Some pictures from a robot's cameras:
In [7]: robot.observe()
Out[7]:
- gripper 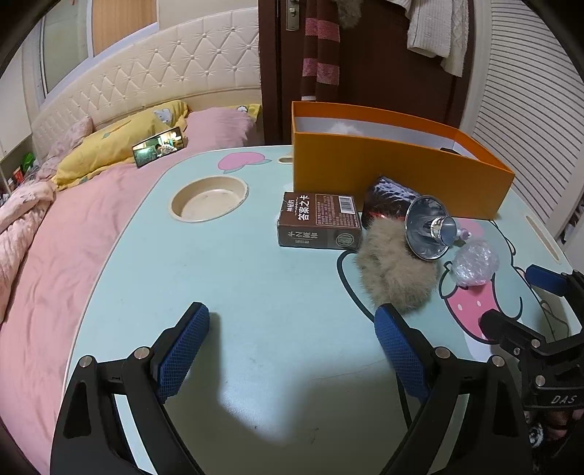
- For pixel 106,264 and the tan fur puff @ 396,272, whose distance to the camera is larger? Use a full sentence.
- Of pixel 106,264 and the tan fur puff @ 396,272, the camera is farther from pixel 106,264.
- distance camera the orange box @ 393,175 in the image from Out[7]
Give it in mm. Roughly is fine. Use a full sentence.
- Relative to the camera, the orange box @ 393,175 in the image from Out[7] sits at a depth of 156 mm.
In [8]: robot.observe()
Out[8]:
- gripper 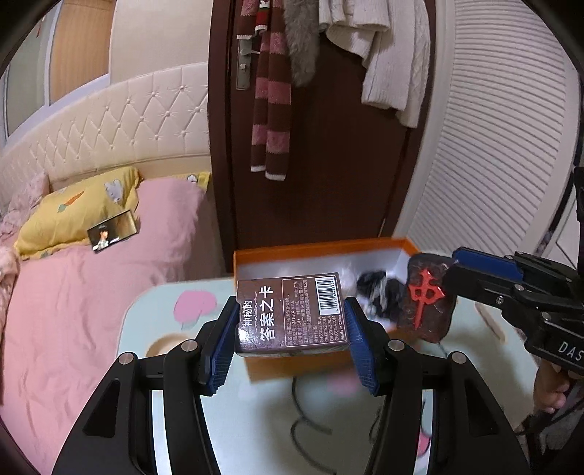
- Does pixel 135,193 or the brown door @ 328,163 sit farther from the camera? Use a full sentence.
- Of pixel 135,193 and the brown door @ 328,163, the one farther from the camera is the brown door @ 328,163.
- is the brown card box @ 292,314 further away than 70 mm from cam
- Yes
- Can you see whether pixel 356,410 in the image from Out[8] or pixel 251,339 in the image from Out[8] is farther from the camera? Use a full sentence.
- Of pixel 356,410 in the image from Out[8] and pixel 251,339 in the image from Out[8], the more distant from the viewpoint is pixel 356,410 in the image from Out[8].
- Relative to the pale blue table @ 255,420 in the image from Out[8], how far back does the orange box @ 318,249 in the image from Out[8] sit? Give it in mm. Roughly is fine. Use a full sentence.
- Compared with the pale blue table @ 255,420 in the image from Out[8], the orange box @ 318,249 in the image from Out[8] is farther from the lens by 111 mm.
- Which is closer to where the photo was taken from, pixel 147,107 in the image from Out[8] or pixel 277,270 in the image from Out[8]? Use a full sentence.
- Measured from the camera, the closer of pixel 147,107 in the image from Out[8] and pixel 277,270 in the image from Out[8] is pixel 277,270 in the image from Out[8].
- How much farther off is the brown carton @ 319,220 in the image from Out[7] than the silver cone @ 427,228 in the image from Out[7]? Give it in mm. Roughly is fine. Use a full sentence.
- Seen from the camera, the brown carton @ 319,220 in the image from Out[7] lies further off than the silver cone @ 427,228 in the image from Out[7] by about 38 mm.
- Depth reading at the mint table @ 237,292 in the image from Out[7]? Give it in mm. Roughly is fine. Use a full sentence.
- From the lens, the mint table @ 237,292 in the image from Out[7] is about 130 mm away.
